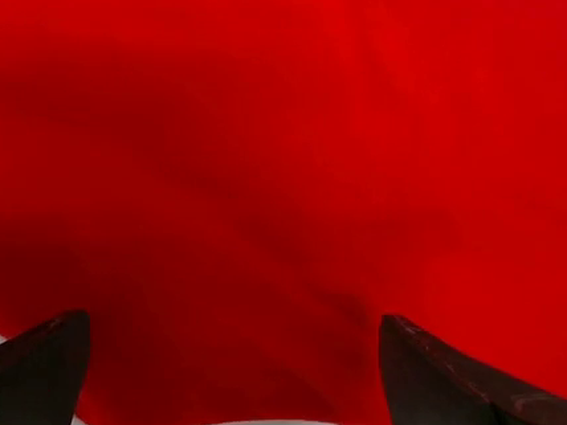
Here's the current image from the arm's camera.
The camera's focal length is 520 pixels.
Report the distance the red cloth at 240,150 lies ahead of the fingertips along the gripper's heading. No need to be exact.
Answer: 4cm
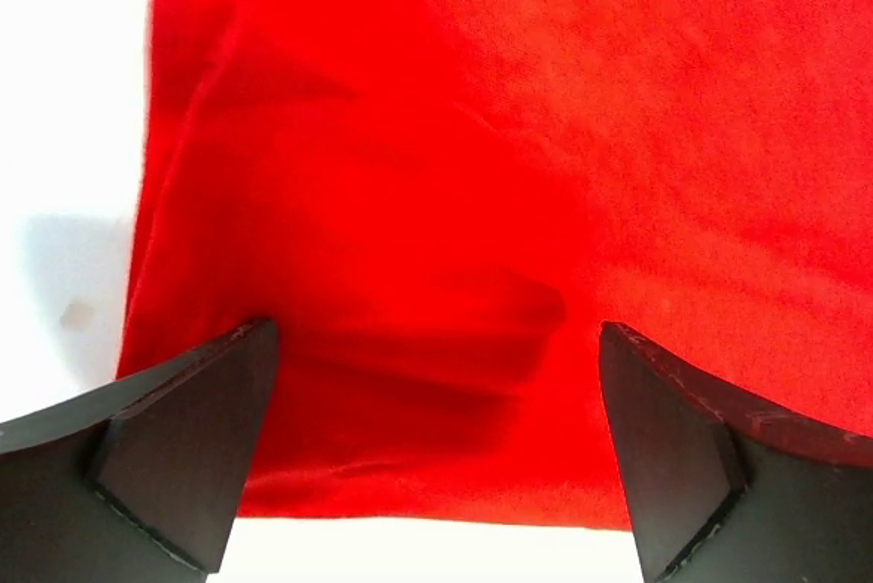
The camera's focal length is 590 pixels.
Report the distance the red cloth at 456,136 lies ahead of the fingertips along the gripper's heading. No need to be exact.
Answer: 3cm
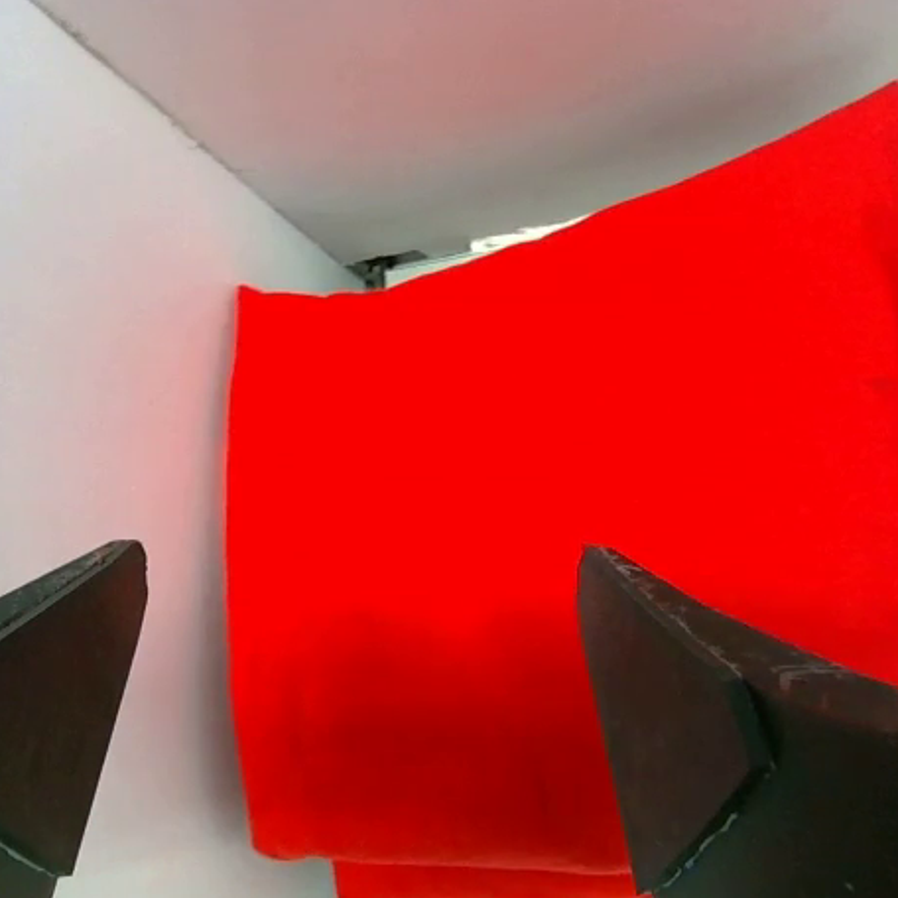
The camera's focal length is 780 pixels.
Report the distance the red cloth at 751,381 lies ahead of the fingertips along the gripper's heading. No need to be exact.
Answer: 10cm
